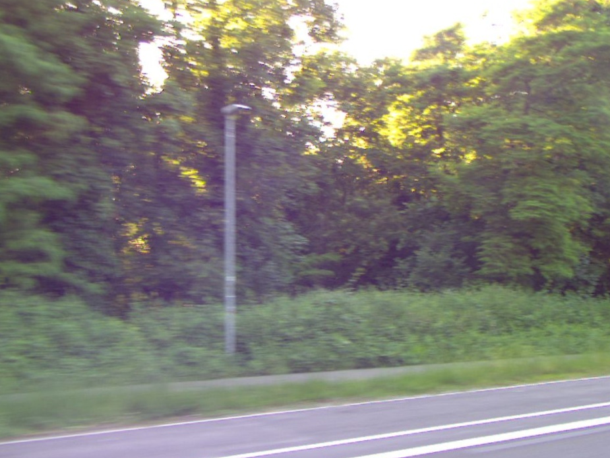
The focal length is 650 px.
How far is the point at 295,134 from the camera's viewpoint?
19.6 meters

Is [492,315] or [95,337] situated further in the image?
[492,315]

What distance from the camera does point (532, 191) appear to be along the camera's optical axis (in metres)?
21.8

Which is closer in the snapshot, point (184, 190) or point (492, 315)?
point (184, 190)

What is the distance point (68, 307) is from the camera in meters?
13.3

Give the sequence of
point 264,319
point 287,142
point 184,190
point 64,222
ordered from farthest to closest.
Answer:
point 287,142, point 184,190, point 64,222, point 264,319

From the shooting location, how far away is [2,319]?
11.8m

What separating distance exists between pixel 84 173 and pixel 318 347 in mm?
6642

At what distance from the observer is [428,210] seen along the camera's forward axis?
1158 inches

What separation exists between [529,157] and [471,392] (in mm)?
14685

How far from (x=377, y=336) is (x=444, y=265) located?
11.5m

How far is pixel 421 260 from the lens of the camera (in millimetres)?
25672

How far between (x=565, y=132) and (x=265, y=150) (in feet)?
30.6

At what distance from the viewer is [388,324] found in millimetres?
16723

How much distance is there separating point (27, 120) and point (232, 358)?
8435 millimetres

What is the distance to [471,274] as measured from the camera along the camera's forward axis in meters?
24.8

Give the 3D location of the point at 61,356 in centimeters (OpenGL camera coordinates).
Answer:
(-445, -222, -1129)

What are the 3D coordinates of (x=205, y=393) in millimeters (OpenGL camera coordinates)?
(-1378, -2184, -8758)

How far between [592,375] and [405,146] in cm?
2390

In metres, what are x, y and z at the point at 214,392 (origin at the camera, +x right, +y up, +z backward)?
(-1.27, -2.19, -8.91)

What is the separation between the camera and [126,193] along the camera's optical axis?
17.4 m

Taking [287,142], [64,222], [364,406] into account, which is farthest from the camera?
[287,142]

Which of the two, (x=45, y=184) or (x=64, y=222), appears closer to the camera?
(x=45, y=184)
